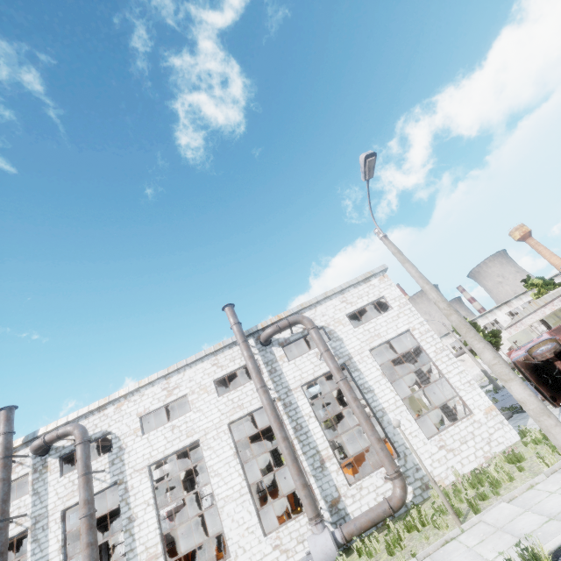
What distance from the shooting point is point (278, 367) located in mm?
16547

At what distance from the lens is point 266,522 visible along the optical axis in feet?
69.8

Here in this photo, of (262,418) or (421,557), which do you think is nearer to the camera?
(421,557)

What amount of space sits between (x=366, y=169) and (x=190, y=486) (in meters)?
34.3

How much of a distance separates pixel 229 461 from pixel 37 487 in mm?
10234

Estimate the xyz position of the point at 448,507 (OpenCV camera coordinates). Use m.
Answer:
(5.59, 7.55, 9.34)

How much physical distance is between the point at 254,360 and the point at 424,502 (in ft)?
33.1

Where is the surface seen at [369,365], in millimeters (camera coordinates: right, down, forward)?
(5105, 4853, 16094)

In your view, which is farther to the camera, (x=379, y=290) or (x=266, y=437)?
(x=266, y=437)

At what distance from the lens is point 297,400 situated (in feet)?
51.0

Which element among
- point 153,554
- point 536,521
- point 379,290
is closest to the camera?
point 536,521

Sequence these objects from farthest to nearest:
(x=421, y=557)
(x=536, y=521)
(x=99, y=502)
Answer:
(x=99, y=502), (x=421, y=557), (x=536, y=521)

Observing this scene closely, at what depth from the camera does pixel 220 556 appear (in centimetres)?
1527

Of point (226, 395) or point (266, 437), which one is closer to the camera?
point (226, 395)

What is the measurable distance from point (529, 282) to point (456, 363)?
128 ft

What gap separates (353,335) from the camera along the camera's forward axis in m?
17.1

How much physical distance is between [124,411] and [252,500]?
8645mm

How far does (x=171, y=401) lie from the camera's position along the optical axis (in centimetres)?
1622

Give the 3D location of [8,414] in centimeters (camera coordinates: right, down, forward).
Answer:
(-1517, 745, 1563)

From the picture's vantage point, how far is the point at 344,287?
726 inches

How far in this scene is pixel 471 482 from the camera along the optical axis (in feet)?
36.9

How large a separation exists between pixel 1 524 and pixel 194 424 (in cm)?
923

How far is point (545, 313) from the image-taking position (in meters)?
29.6
